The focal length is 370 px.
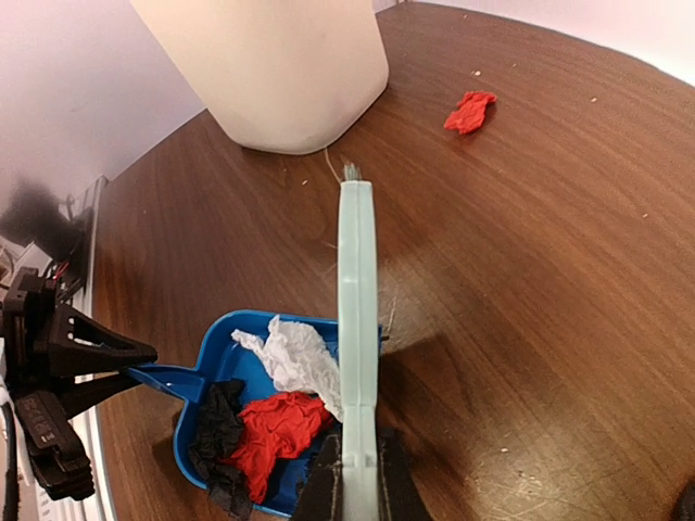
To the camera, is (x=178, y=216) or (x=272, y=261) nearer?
(x=272, y=261)

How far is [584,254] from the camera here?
0.694 ft

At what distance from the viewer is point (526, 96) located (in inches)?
12.80

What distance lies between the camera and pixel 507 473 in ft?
0.516

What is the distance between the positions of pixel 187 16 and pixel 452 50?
0.334m

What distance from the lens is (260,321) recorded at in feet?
0.745

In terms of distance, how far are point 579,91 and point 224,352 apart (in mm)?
406

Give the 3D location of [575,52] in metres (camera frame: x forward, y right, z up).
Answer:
(0.351, 0.277, 0.256)

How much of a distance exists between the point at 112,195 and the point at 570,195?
2.093ft

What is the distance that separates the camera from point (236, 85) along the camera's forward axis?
31.2 centimetres

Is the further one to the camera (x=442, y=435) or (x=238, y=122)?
(x=238, y=122)

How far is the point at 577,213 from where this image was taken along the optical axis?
231 mm

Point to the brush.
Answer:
[358, 282]

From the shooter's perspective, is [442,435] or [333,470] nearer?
[333,470]

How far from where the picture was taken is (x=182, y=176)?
45.4 cm

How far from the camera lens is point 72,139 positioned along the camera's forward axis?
520 mm

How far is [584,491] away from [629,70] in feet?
1.404

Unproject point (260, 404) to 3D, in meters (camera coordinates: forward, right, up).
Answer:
(0.193, -0.053, -0.083)
